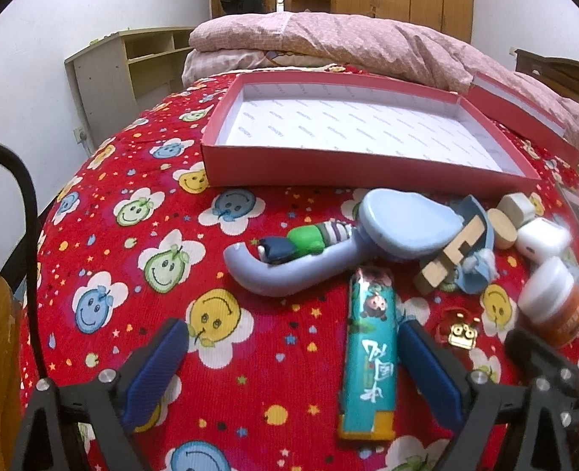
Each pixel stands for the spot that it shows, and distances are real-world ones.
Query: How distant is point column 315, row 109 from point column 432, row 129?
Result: 0.131 metres.
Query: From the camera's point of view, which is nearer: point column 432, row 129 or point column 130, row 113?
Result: Point column 432, row 129.
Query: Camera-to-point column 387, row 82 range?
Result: 0.254 metres.
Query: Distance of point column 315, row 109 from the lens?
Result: 0.254 metres.
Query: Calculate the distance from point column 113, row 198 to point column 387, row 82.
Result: 0.305 metres.
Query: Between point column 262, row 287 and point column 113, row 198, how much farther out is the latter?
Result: 0.055 metres.
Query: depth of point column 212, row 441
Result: 0.078 metres.
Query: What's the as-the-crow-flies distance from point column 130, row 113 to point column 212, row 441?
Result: 1.396 metres.
